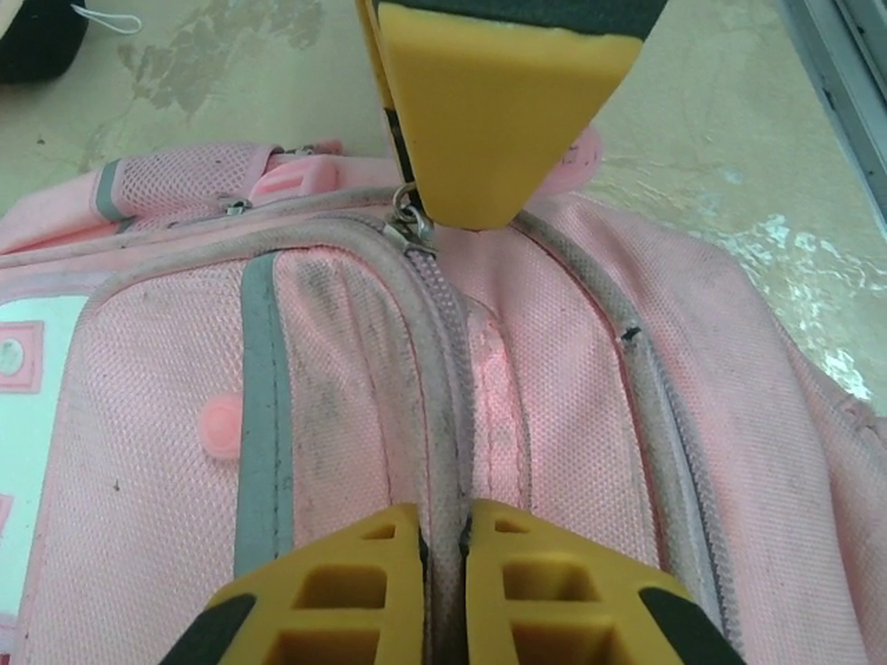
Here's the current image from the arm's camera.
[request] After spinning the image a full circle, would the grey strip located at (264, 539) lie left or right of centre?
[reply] Left.
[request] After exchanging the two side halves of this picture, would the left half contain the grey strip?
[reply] No.
